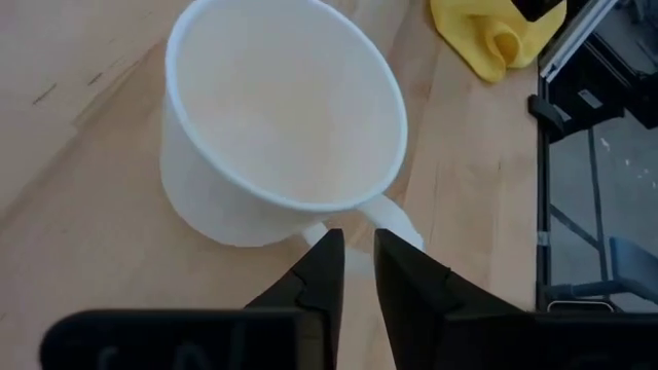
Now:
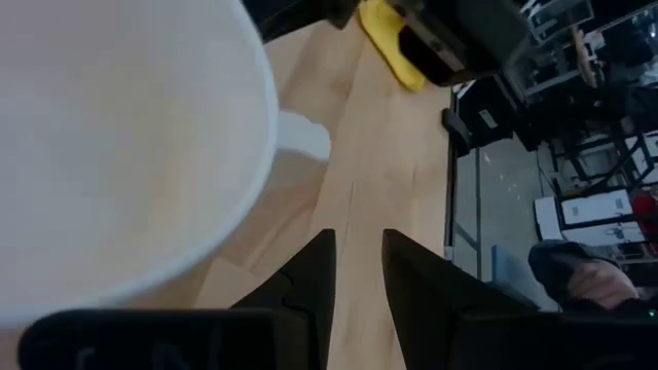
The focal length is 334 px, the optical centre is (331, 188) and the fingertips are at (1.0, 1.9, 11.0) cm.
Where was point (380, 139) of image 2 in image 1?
[463, 133]
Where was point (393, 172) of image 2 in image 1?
[477, 164]
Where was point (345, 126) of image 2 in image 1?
[428, 125]
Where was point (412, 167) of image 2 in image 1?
[498, 158]
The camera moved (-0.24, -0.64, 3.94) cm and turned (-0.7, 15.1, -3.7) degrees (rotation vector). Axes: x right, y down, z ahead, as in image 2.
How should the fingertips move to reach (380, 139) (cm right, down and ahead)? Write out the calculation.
In image 1: (463, 133)
Lens distortion: small
Without the rotation = (463, 133) rotated by (0.7, -15.1, 3.7) degrees = (372, 138)
Shift in x = 372 - 380 = -8 px, too small to triangulate
Depth: about 28.4 cm
Right of the camera = (x - centre x) * depth / focal length = (380 - 331) * 28.4 / 334 = 4.2 cm
Down from the camera = (y - centre y) * depth / focal length = (139 - 188) * 28.4 / 334 = -4.2 cm
Offset = (right, down, depth) - fingertips = (4.2, -4.2, 28.4) - (1.0, 1.9, 11.0) = (3.2, -6.1, 17.4) cm
Is that point where the fingertips would close? no
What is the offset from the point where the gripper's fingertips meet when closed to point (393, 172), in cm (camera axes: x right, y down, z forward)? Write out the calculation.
In image 1: (477, 164)
Lens distortion: small, but the point shifts too little to triangulate reliably
Depth: about 28.4 cm
Right of the camera = (x - centre x) * depth / focal length = (393 - 331) * 28.4 / 334 = 5.3 cm
Down from the camera = (y - centre y) * depth / focal length = (172 - 188) * 28.4 / 334 = -1.4 cm
Offset = (right, down, depth) - fingertips = (5.3, -1.4, 28.4) - (1.0, 1.9, 11.0) = (4.3, -3.3, 17.4) cm
Is that point where the fingertips would close? no
